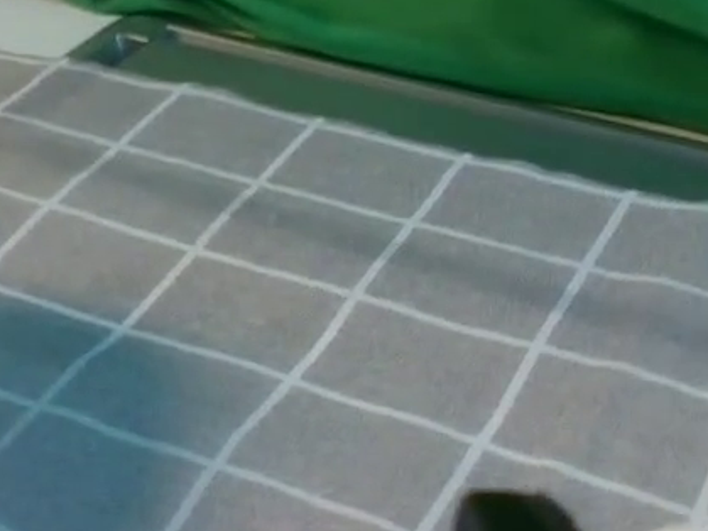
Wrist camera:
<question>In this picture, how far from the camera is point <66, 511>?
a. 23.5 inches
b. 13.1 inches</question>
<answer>b. 13.1 inches</answer>
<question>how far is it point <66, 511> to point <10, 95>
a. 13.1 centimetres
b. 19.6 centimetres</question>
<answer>b. 19.6 centimetres</answer>
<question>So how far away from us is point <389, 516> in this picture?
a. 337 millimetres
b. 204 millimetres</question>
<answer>a. 337 millimetres</answer>
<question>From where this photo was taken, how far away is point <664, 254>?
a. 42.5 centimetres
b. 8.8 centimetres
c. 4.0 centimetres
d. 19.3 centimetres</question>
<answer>a. 42.5 centimetres</answer>
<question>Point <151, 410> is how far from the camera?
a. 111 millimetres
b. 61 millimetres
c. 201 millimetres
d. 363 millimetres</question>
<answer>d. 363 millimetres</answer>
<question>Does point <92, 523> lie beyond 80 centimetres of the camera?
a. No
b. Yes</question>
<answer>a. No</answer>
